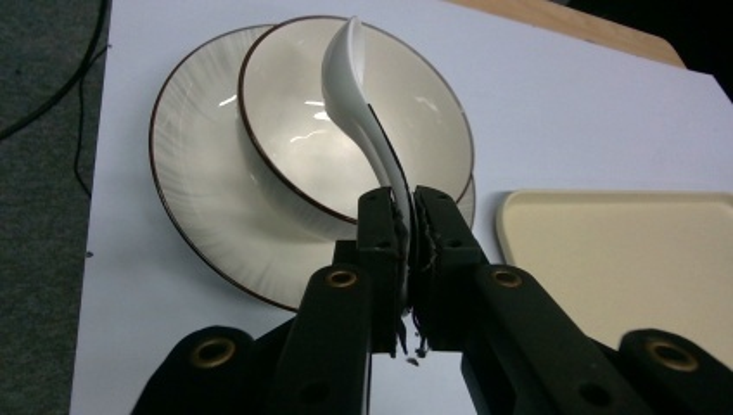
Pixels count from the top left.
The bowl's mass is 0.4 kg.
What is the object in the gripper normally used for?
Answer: Eating or serving soup
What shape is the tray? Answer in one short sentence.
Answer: The tray is rectangular with rounded corners.
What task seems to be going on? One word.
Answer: Tableware-handling
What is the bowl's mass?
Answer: 0.4 kg
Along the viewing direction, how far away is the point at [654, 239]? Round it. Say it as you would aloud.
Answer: thirty-four centimetres
